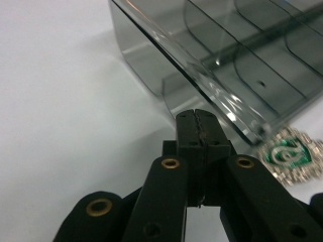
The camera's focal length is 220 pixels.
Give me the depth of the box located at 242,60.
approximately 16.9 cm
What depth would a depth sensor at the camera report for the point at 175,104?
approximately 14.0 cm
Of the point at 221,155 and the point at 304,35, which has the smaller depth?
the point at 221,155
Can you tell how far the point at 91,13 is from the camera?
approximately 19.6 cm
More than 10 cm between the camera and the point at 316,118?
yes
